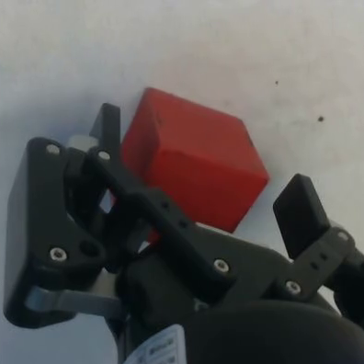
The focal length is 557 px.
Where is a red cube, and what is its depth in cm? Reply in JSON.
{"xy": [193, 166], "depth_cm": 21.4}
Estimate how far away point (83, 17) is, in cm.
22.8
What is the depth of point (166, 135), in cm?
21.6
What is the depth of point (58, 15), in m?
0.227
